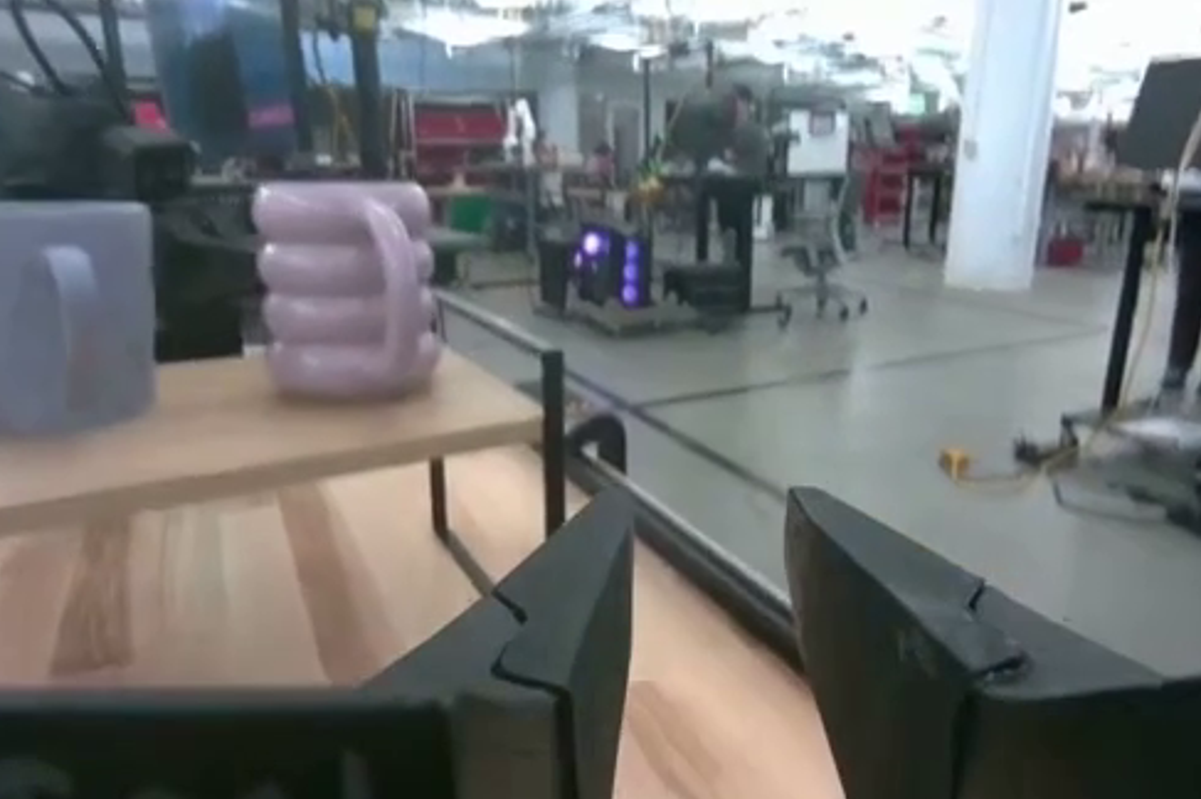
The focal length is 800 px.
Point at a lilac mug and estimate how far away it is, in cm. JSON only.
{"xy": [346, 252], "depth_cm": 38.4}
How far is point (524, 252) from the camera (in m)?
5.059
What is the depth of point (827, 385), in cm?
386.9
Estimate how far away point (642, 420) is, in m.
3.438
